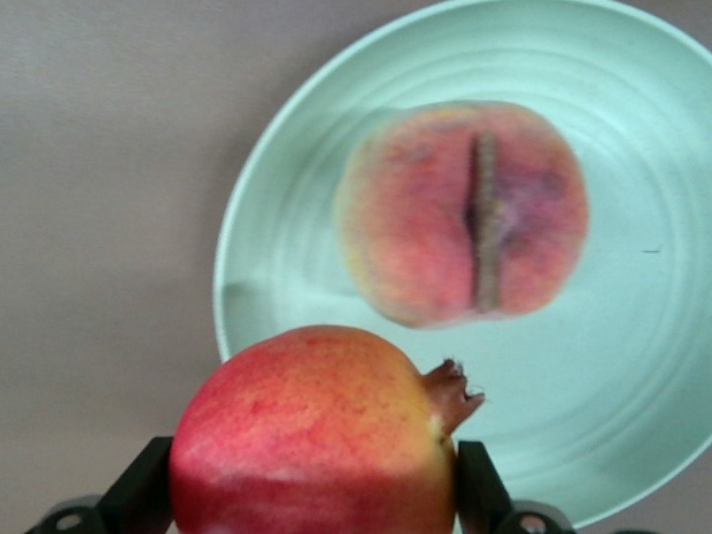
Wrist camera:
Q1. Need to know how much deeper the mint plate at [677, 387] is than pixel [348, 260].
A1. Roughly 6.7 cm

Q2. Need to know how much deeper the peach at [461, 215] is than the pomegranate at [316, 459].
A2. Roughly 2.5 cm

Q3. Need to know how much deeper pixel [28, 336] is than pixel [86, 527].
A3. Roughly 11.9 cm

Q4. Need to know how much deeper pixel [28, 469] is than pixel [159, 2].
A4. Roughly 5.2 cm

